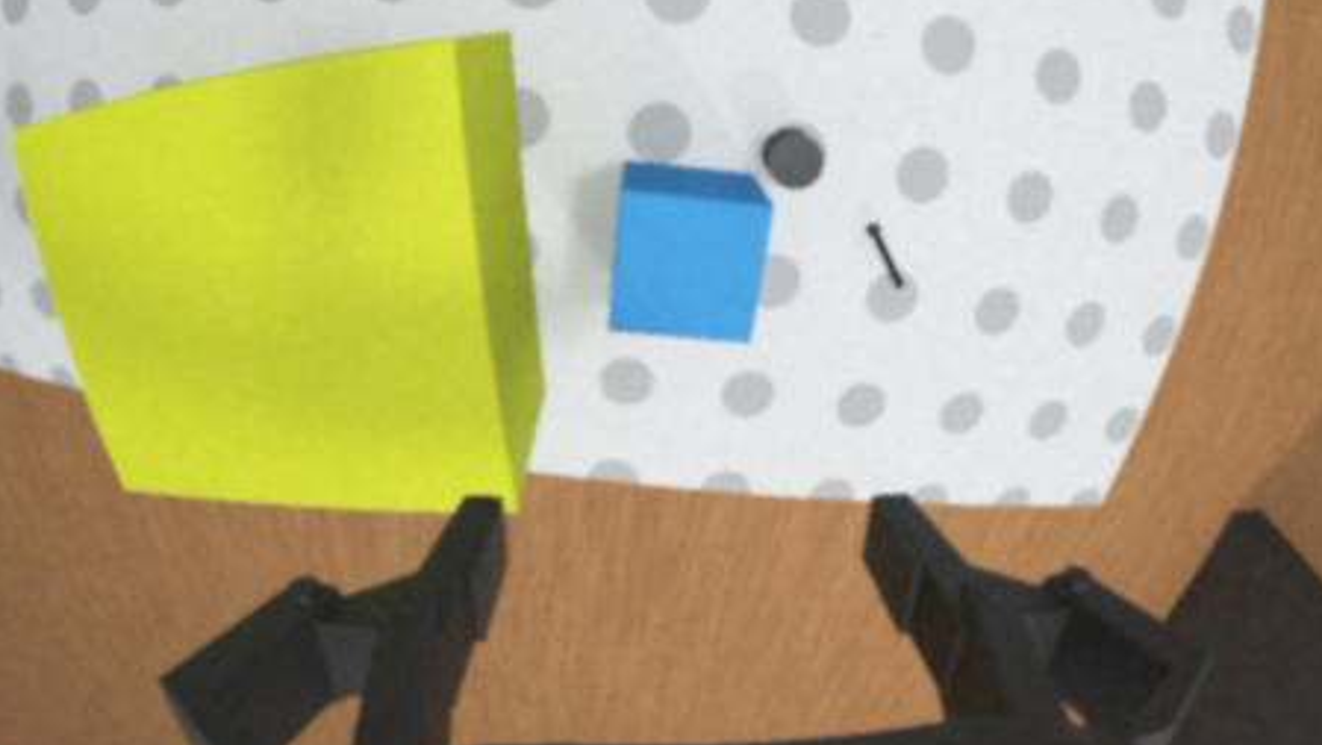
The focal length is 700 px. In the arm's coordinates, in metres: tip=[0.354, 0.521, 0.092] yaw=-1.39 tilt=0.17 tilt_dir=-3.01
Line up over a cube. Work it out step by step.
Cube: at (690, 251)
Where the gripper would land: (668, 278)
Error right in the image ≈ 0.007 m
Error up in the image ≈ 0.009 m
Image right, in the arm's axes = (cos(yaw), sin(yaw)) = (cos(-1.39), sin(-1.39)) = (0.180, -0.984)
Image up, in the arm's axes = (-sin(yaw), cos(yaw)) = (0.984, 0.180)
Move = error right × image right + error up × image up = 0.007 × (0.180, -0.984) + 0.009 × (0.984, 0.180) = (0.010, -0.005) m
New position = tip + move = (0.354, 0.521) + (0.010, -0.005) = (0.364, 0.516) m
Length of the move = √(0.010² + (-0.005)²) = 0.011 m
Already lined up (within 0.02 m)? 0.011 < 0.02, so yes
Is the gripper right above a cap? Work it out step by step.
Cap: at (793, 157)
Where the gripper would land: (668, 278)
Error right in the image ≈ 0.046 m
Error up in the image ≈ 0.034 m
Image right, in the arm's axes = (cos(yaw), sin(yaw)) = (cos(-1.39), sin(-1.39)) = (0.180, -0.984)
Image up, in the arm's axes = (-sin(yaw), cos(yaw)) = (0.984, 0.180)
Move = error right × image right + error up × image up = 0.046 × (0.180, -0.984) + 0.034 × (0.984, 0.180) = (0.042, -0.039) m
New position = tip + move = (0.354, 0.521) + (0.042, -0.039) = (0.396, 0.482) m
Length of the move = √(0.042² + (-0.039)²) = 0.057 m
Lined up (within 0.02 m)? 0.057 ≥ 0.02, so no
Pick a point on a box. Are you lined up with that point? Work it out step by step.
Box: at (301, 278)
Where the gripper would land: (668, 278)
Error right in the image ≈ -0.109 m
Error up in the image ≈ 0.013 m
Image right, in the arm's axes = (cos(yaw), sin(yaw)) = (cos(-1.39), sin(-1.39)) = (0.180, -0.984)
Image up, in the arm's axes = (-sin(yaw), cos(yaw)) = (0.984, 0.180)
Move = error right × image right + error up × image up = -0.109 × (0.180, -0.984) + 0.013 × (0.984, 0.180) = (-0.007, 0.110) m
New position = tip + move = (0.354, 0.521) + (-0.007, 0.110) = (0.347, 0.631) m
Length of the move = √((-0.007)² + 0.110²) = 0.110 m
Lined up (within 0.02 m)? 0.110 ≥ 0.02, so no
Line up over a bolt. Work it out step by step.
Bolt: at (887, 260)
Where the gripper would land: (668, 278)
Error right in the image ≈ 0.092 m
Error up in the image ≈ -0.008 m (measured in the arm's xy plane; from this camera angle, the point appears above the landing spot)
Image right, in the arm's axes = (cos(yaw), sin(yaw)) = (cos(-1.39), sin(-1.39)) = (0.180, -0.984)
Image up, in the arm's axes = (-sin(yaw), cos(yaw)) = (0.984, 0.180)
Move = error right × image right + error up × image up = 0.092 × (0.180, -0.984) + (-0.008) × (0.984, 0.180) = (0.009, -0.092) m
New position = tip + move = (0.354, 0.521) + (0.009, -0.092) = (0.363, 0.429) m
Length of the move = √(0.009² + (-0.092)²) = 0.092 m
Already lined up (within 0.02 m)? 0.092 ≥ 0.02, so no
